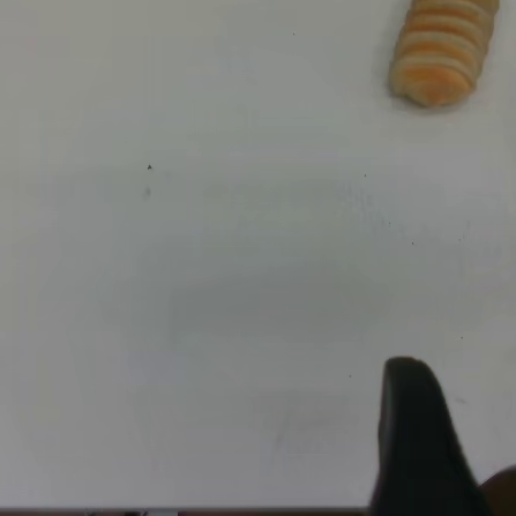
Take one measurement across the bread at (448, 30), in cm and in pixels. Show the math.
Actual size ≈ 6.2 cm
Opposite edges: (407, 16), (487, 43)
Apparent size = sqrt((487 - 407)^2 + (43 - 16)^2) = 84 px
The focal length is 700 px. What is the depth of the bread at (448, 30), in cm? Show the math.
Depth = focal length * actual size / apparent size = 700 * 6.2 / 84 = 51.7 cm
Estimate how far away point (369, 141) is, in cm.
51.5
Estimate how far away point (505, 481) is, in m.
0.412
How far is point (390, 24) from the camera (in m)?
0.564
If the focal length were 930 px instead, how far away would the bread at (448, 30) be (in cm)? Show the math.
Depth = focal length * actual size / apparent size = 930 * 6.2 / 84 = 68.6 cm
